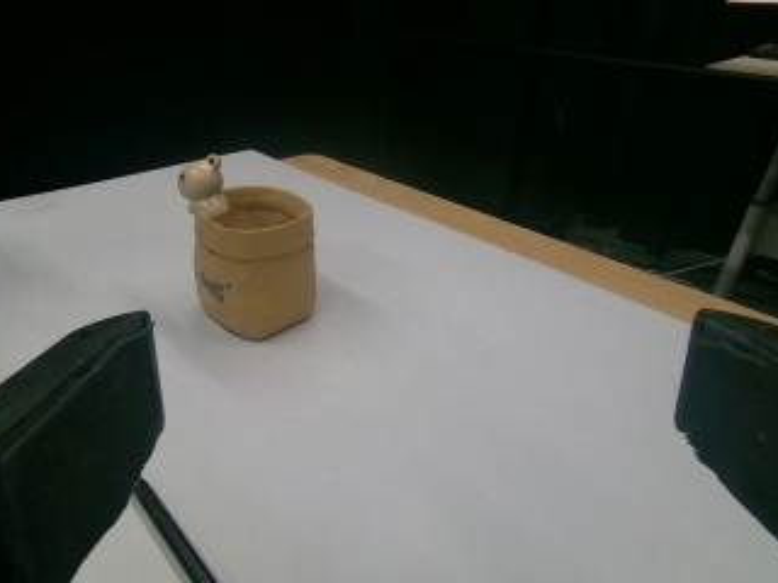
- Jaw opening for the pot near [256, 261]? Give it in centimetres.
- I'd estimate 7.4 cm.
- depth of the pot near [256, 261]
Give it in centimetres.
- I'd say 31.2 cm.
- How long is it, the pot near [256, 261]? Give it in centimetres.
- 10.5 cm end to end.
